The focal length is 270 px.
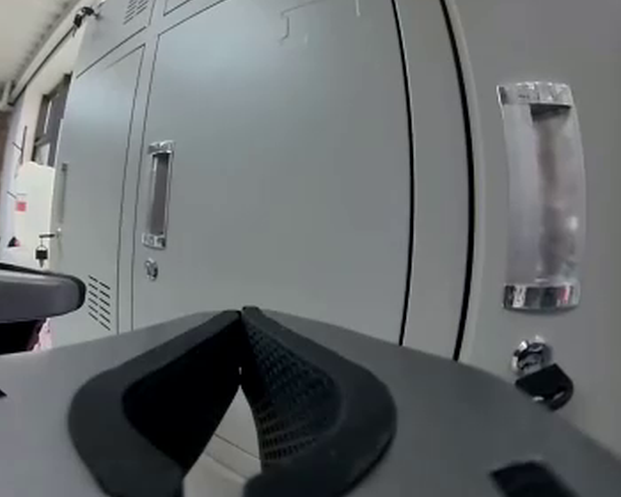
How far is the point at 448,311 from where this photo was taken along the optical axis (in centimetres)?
14.6

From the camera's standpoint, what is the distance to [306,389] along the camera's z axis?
0.08 m

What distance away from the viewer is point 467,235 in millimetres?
139

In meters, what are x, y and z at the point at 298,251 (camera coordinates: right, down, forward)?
(-0.007, 0.002, 0.175)

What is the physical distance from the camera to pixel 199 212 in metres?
0.21

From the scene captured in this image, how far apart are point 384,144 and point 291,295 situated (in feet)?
0.35

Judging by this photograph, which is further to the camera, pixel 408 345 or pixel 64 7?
pixel 64 7

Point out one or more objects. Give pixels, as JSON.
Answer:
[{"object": "clear handle", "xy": [542, 194]}, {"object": "key", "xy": [542, 378]}]

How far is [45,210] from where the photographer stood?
3.209ft

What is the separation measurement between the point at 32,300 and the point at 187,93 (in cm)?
21.7

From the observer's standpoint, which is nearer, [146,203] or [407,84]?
[407,84]

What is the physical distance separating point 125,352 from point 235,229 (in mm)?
133

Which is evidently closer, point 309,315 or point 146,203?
point 309,315

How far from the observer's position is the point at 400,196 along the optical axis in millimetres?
149

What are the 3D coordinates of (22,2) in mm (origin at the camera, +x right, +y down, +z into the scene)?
(-2335, -1970, 766)

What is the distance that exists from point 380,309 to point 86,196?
0.39m

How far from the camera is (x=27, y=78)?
1656mm

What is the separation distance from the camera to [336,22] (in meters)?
0.15
